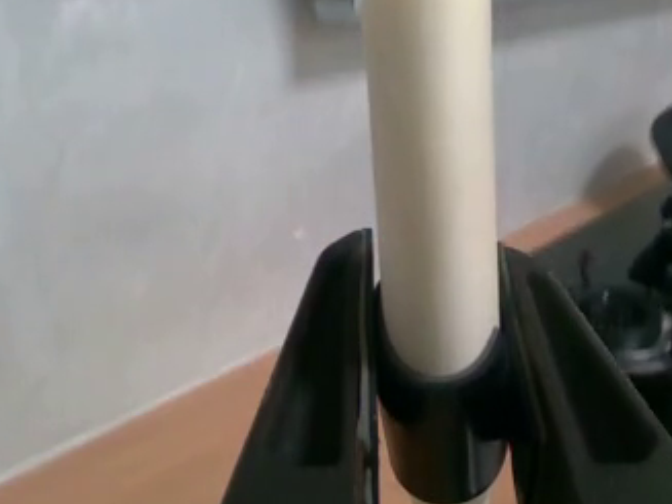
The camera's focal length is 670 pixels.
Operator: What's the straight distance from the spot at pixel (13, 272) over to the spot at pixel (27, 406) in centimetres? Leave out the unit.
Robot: 13.9
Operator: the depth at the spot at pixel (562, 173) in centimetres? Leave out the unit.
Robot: 107.1
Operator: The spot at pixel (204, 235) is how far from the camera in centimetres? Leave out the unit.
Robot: 72.2
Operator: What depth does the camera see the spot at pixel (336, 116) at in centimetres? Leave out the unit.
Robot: 79.3
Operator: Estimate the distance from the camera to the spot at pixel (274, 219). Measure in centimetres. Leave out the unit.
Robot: 77.9
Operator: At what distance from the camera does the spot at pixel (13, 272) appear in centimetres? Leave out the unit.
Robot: 60.6
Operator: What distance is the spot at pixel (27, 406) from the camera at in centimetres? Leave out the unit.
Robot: 65.3
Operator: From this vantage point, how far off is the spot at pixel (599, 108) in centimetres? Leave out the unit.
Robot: 107.0
